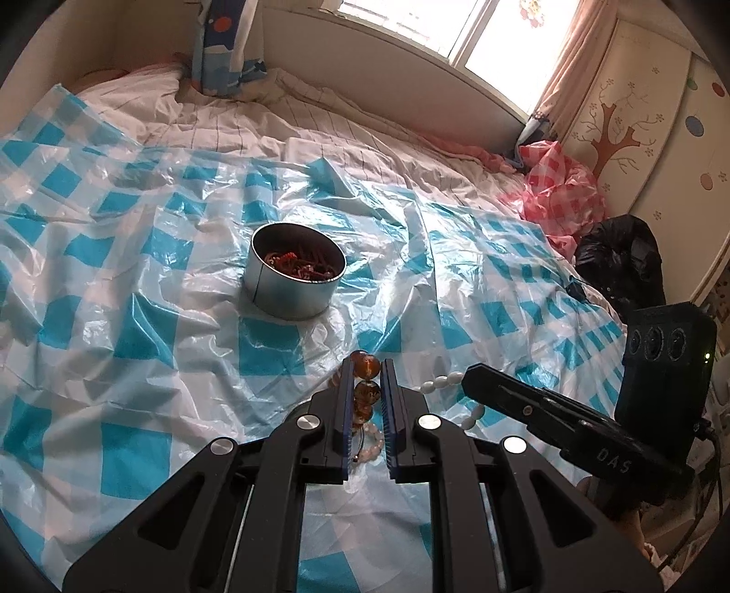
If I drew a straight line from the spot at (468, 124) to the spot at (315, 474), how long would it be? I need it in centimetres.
around 144.8 cm
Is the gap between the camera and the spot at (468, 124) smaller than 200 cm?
yes
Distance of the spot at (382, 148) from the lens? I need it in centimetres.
around 73.8 cm
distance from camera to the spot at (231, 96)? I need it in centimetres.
around 64.9 cm
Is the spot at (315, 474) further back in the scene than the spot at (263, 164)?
no
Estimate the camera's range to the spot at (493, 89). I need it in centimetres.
around 103.3 cm
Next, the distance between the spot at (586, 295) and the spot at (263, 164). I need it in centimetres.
around 93.1 cm
